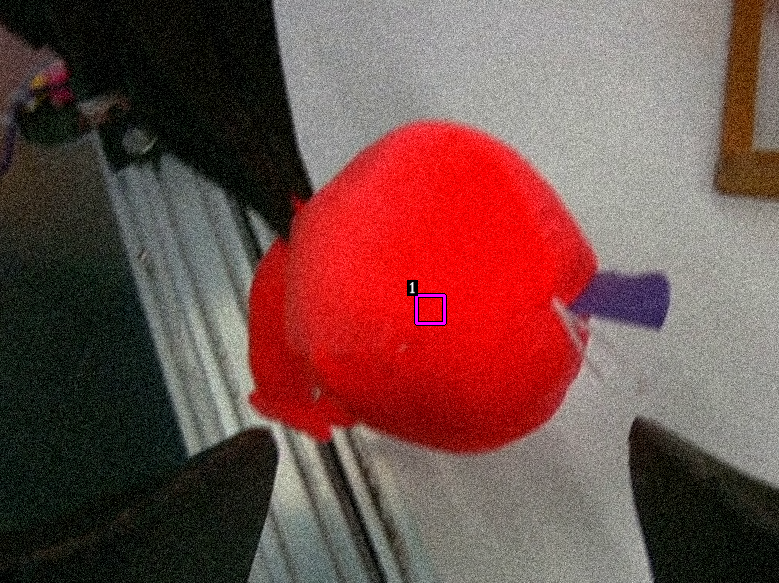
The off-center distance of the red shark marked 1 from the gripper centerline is 0.6 centimetres left.
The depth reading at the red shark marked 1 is 17.8 centimetres.
